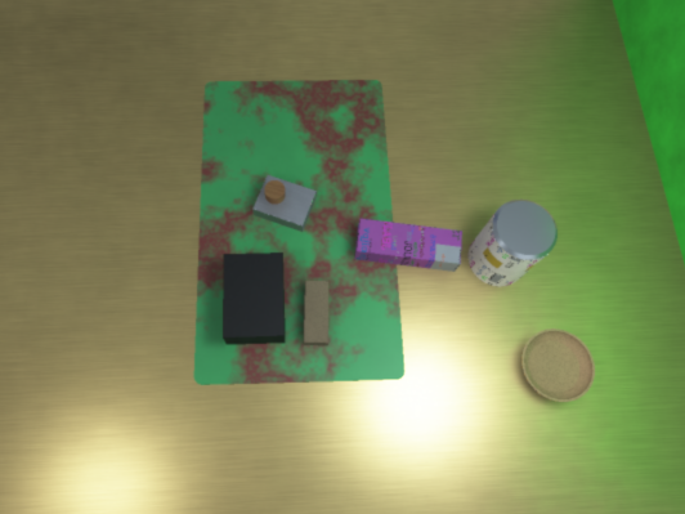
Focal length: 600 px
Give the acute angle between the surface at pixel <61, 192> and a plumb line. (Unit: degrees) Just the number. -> 90
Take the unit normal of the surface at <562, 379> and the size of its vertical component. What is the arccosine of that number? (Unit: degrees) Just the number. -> 0
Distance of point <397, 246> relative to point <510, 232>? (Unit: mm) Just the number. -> 138
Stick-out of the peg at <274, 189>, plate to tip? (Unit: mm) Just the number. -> 16
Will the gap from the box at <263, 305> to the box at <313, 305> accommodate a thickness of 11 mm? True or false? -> true
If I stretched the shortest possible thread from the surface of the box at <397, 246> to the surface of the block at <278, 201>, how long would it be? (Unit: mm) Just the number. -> 66
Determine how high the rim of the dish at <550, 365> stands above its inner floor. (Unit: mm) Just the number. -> 13
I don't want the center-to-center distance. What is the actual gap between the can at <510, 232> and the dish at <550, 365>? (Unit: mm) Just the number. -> 68
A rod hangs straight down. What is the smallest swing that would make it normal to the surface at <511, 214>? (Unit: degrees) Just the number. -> 0
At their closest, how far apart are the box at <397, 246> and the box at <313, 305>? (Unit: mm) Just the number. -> 48
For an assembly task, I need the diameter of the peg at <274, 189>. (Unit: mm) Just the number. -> 26
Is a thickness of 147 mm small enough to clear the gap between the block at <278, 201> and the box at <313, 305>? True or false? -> false
